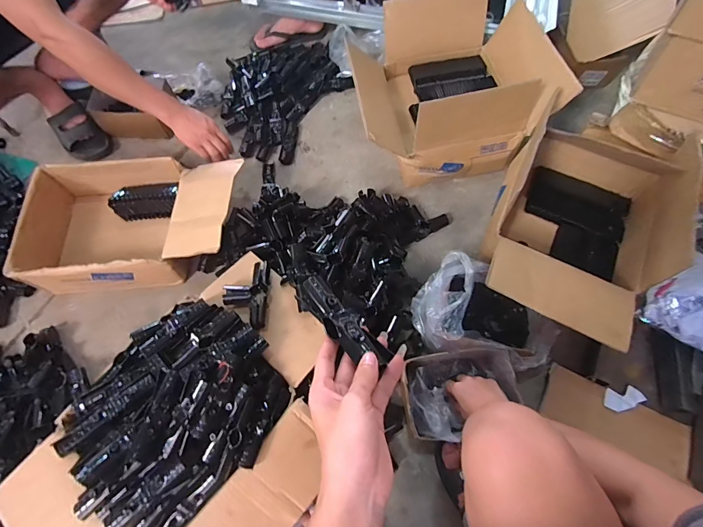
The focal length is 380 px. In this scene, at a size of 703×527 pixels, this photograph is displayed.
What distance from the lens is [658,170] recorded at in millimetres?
802

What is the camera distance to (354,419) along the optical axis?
1.037 feet

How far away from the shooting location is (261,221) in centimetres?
86.3

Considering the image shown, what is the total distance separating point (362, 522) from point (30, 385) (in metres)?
0.79

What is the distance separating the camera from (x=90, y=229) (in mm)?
910

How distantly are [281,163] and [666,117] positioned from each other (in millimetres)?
841

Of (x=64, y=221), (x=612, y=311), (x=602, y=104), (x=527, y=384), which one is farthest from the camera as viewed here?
(x=602, y=104)

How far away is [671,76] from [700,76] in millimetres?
41

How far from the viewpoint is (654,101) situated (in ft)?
2.41

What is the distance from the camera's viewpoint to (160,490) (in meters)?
0.56

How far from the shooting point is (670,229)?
27.55 inches

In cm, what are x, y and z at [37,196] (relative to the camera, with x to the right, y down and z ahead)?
(-71.7, -15.3, 84.7)

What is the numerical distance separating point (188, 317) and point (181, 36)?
100.8 cm

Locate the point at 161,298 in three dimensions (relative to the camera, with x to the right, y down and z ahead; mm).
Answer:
(-444, 81, 879)

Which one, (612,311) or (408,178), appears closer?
(612,311)

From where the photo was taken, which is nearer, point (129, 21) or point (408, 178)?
point (408, 178)

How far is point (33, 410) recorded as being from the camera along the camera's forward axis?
0.72 metres

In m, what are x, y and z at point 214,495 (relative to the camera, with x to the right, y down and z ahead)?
(-0.217, 0.367, 0.607)

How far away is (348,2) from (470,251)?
2.459ft

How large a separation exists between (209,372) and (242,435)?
0.370 feet

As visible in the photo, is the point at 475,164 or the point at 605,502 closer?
the point at 605,502

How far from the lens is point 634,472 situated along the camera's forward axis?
0.43 m

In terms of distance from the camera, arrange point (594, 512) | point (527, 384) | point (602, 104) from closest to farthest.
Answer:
point (594, 512)
point (527, 384)
point (602, 104)
